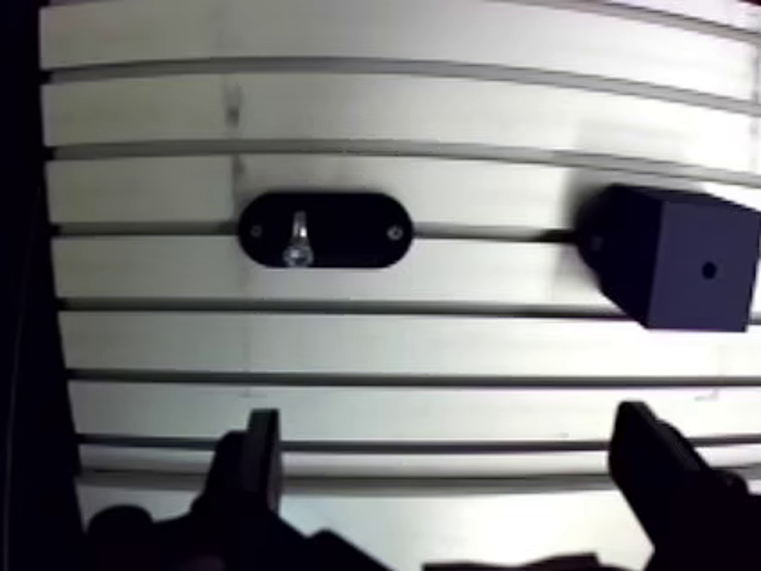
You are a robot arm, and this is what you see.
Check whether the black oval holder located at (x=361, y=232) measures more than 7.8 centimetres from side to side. No.
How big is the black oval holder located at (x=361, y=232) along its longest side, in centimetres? 10.7
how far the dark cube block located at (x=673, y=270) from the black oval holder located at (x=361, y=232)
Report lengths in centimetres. 18.3
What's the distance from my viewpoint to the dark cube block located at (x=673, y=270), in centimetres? 35.1
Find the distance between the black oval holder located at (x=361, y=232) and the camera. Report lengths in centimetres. 40.1
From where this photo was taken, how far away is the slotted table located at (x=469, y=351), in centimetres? 44.4
